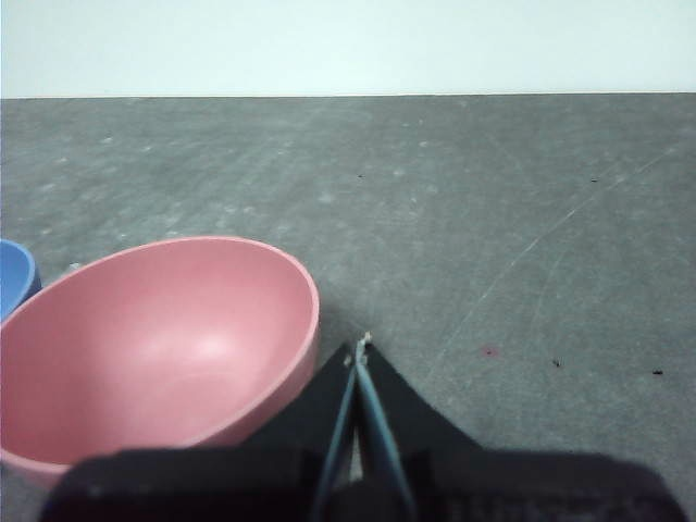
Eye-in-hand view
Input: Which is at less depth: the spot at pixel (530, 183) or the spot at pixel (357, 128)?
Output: The spot at pixel (530, 183) sits closer.
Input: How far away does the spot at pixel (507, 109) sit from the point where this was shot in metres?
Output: Its depth is about 0.655 meters.
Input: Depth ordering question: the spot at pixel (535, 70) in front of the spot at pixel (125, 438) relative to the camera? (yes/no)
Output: No
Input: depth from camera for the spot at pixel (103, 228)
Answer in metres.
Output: Around 0.456 meters.
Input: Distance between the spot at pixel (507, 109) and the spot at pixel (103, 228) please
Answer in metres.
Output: Just about 0.508 meters.
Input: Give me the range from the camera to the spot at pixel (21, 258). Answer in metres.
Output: I'd estimate 0.291 meters.
